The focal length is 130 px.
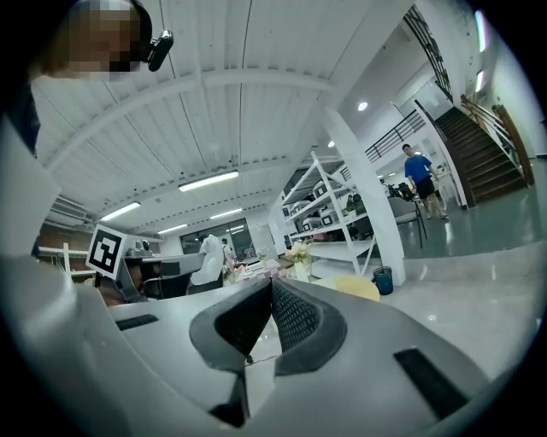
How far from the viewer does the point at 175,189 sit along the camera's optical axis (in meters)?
2.357

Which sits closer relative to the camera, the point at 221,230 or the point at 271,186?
the point at 271,186

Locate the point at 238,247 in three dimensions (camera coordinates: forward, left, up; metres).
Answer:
(5.367, 1.510, -1.396)

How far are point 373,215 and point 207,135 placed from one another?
263.4 centimetres

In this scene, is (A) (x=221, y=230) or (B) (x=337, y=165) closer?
(B) (x=337, y=165)

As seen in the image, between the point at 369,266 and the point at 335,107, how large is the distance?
253.1 centimetres

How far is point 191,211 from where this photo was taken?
4.210 metres

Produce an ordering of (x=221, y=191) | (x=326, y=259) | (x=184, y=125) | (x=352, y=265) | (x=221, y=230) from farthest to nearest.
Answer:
(x=221, y=230)
(x=221, y=191)
(x=326, y=259)
(x=352, y=265)
(x=184, y=125)

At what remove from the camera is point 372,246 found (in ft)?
4.676

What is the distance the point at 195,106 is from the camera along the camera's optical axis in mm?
1169

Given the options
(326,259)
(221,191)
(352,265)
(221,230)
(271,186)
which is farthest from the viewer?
(221,230)

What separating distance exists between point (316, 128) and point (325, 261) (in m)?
2.857

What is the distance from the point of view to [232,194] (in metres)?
4.105

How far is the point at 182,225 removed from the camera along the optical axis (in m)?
4.573

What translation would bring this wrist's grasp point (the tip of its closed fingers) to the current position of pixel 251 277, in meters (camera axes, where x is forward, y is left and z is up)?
(1.381, 0.267, -0.715)

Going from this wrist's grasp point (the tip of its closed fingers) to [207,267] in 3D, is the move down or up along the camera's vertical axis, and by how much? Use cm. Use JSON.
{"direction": "down", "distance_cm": 3.1}

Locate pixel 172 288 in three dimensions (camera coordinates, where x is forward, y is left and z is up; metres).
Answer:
(0.157, 0.161, -0.115)

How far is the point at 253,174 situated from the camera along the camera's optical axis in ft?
11.055

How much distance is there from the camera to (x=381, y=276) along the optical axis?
1211 millimetres

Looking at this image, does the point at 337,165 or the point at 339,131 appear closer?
the point at 339,131

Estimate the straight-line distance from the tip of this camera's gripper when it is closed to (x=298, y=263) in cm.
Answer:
82.0

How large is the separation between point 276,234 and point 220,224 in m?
2.475

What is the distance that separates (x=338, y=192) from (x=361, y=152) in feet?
2.127

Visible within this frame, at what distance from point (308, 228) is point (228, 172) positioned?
185.3 centimetres

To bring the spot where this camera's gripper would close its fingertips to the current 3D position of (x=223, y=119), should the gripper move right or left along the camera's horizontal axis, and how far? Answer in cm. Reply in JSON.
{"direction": "left", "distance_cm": 71.4}

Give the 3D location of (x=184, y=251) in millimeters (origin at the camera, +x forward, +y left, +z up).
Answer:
(4931, 3959, -1583)

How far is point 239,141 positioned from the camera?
2.074m
